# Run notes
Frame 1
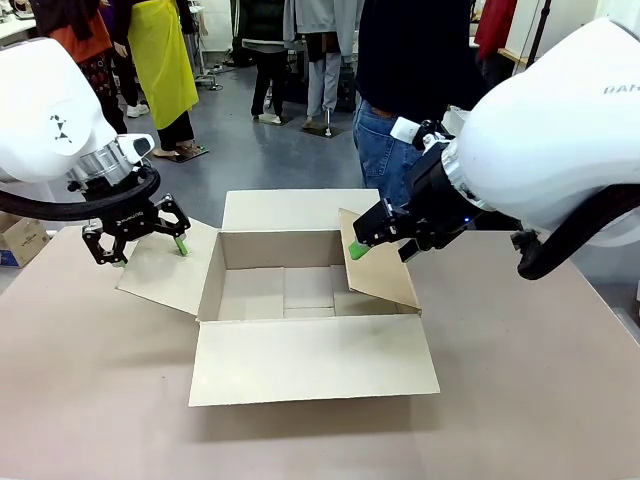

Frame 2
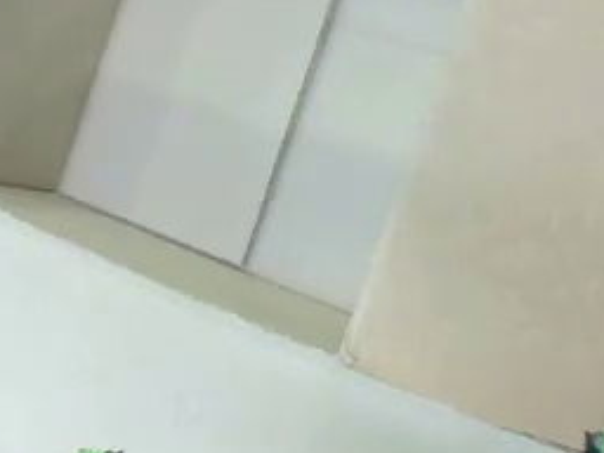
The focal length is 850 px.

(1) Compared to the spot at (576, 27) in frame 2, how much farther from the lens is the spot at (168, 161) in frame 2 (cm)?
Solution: 21.0
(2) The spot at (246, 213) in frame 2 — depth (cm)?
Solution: 39.9
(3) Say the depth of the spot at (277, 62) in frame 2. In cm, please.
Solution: 39.8
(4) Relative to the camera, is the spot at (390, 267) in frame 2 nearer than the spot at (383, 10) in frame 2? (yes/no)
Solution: yes
